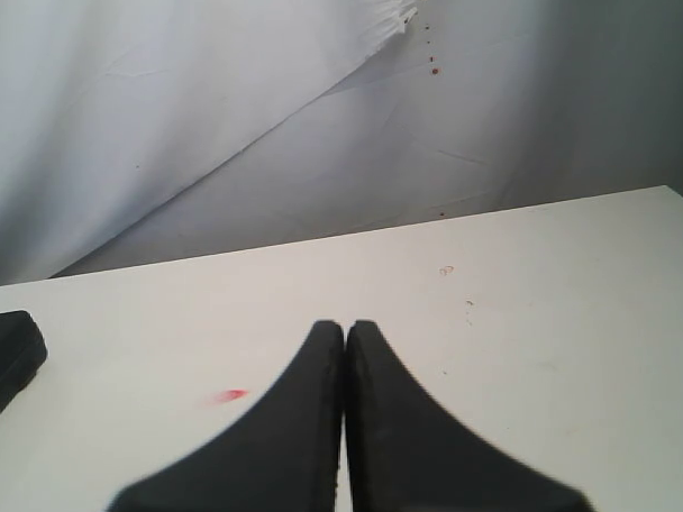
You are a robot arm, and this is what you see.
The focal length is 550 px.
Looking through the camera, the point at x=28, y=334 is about 21 in away.
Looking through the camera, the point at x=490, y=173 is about 36 in away.
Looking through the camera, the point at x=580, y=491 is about 13 in away.
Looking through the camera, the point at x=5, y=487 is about 17 in away.
